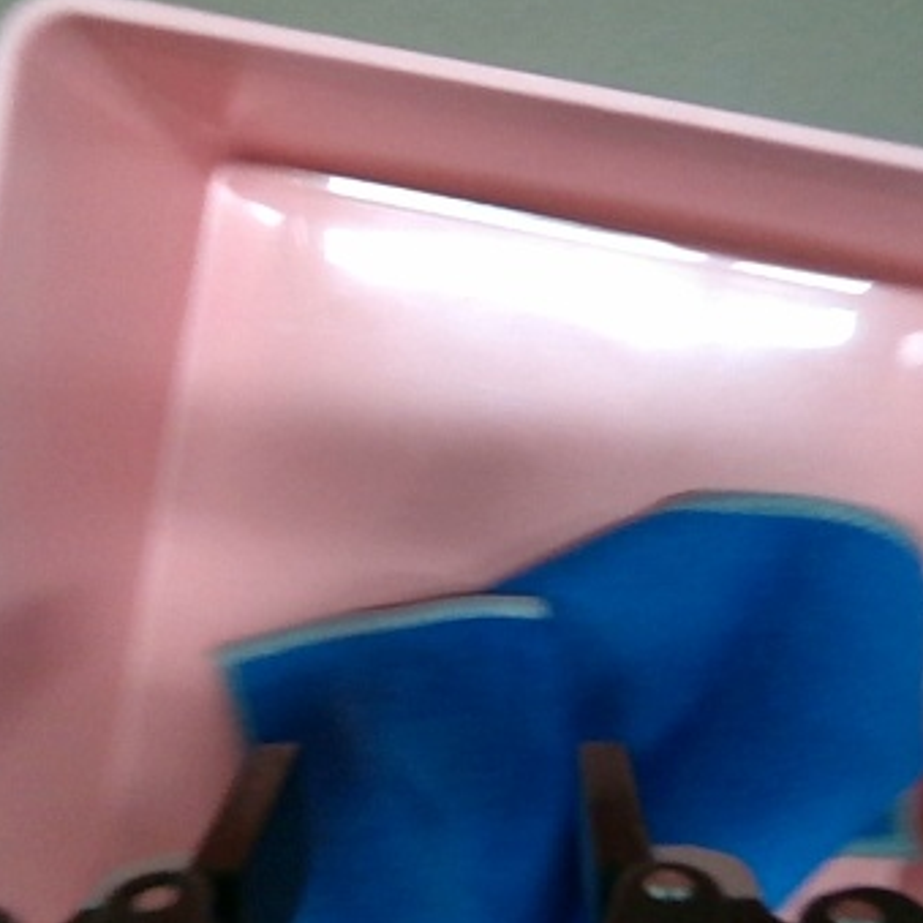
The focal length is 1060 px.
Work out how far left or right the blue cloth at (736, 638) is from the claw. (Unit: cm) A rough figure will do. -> Right by 7 cm
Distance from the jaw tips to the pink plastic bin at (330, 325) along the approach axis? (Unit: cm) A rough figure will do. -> 13 cm
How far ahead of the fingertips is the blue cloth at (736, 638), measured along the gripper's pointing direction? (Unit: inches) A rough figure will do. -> 4 in
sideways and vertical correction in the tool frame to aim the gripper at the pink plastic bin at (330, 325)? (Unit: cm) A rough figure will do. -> Left by 4 cm, up by 7 cm
